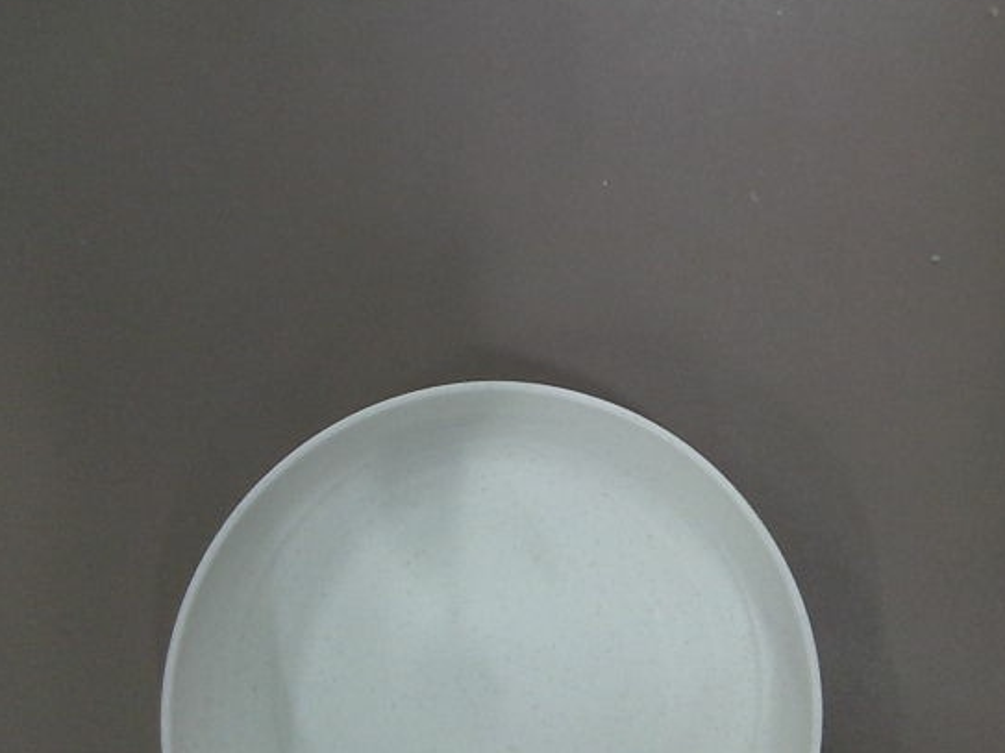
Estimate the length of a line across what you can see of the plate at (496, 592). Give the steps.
True size ~ 18.2 cm
Opposite edges: (187, 591), (796, 591)
Size in the image = 796 - 187 = 609 px
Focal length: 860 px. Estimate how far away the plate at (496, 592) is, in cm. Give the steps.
Distance = focal length * true size / size in the image = 860 * 18.2 / 609 = 25.7 cm
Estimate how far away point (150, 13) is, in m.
0.296
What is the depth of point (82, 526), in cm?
28.4
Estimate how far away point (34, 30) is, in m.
0.295
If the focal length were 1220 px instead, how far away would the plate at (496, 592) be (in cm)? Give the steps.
Distance = focal length * true size / size in the image = 1220 * 18.2 / 609 = 36.5 cm
